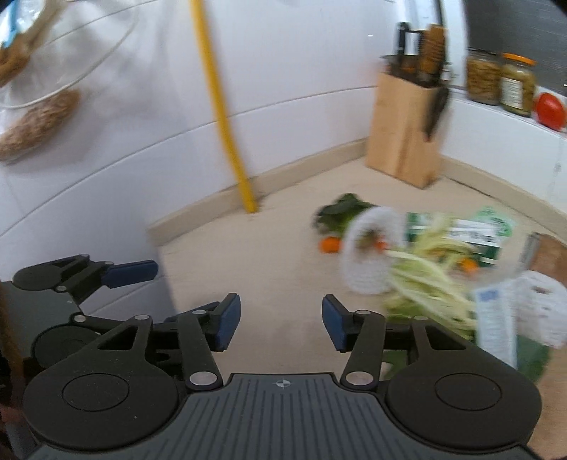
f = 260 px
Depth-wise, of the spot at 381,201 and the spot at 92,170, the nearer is the spot at 92,170.
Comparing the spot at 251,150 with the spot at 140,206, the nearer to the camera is the spot at 140,206.
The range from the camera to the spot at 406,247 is twenty-seven centimetres.
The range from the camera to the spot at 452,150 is forty-five centimetres.
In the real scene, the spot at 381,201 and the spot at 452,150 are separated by twenty-two centimetres, point to point.
